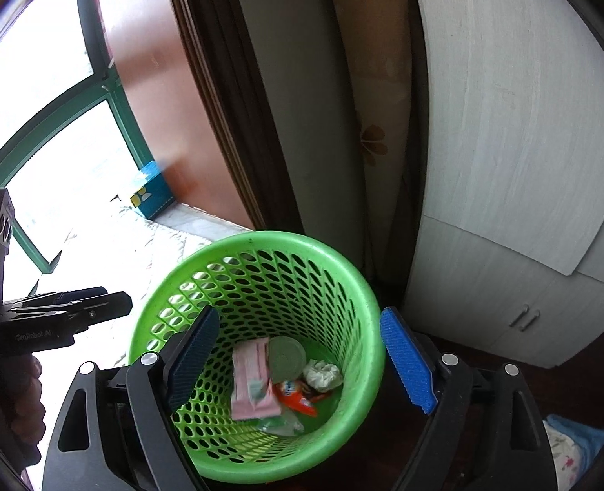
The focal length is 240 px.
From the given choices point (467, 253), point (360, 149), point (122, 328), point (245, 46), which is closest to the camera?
point (245, 46)

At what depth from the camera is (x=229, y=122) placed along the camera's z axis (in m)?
0.259

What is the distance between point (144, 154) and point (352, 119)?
0.789 m

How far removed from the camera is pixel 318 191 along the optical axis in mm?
467

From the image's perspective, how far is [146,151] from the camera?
761 millimetres

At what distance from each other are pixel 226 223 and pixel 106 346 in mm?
312

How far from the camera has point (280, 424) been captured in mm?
286

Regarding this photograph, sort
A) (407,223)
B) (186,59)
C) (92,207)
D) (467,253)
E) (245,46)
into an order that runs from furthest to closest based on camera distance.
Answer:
(92,207), (407,223), (467,253), (245,46), (186,59)

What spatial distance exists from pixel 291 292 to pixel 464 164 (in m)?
0.337

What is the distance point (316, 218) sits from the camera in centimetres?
48.6

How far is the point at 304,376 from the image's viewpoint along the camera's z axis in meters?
0.354

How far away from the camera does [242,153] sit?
293 mm

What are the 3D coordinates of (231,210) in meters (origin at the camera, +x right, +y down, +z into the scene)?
(-0.116, -0.057, 0.383)

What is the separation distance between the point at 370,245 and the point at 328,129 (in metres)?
0.425

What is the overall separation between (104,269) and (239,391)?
1.373 feet

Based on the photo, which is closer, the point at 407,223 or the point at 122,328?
the point at 122,328

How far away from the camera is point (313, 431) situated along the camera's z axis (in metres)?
0.280

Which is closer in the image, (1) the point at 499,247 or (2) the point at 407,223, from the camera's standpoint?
(1) the point at 499,247

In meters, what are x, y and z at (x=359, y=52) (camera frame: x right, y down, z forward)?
(0.110, -0.368, 0.345)

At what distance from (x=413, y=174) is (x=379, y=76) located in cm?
24.3

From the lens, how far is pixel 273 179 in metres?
0.352

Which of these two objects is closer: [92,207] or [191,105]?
[191,105]

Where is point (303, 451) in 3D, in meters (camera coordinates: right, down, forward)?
(0.002, 0.149, 0.129)
